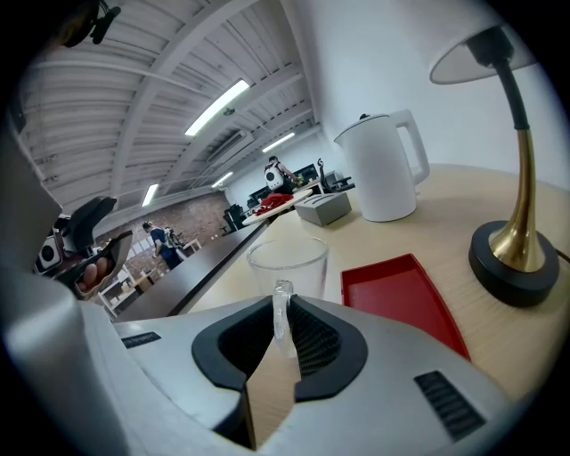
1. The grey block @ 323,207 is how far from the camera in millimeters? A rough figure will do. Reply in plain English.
The camera is 429 mm from the grey block @ 323,207.
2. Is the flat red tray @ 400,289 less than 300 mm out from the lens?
Yes.
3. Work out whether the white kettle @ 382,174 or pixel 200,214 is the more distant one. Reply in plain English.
Pixel 200,214, it's more distant.
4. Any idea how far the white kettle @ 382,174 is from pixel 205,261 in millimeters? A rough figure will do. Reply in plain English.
Looks like 913 mm.
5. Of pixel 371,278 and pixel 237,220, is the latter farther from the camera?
Yes.
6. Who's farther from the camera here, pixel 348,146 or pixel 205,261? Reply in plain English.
My answer is pixel 205,261.
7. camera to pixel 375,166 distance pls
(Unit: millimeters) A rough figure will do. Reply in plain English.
Maybe 258 mm.
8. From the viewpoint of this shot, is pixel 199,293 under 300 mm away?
No.
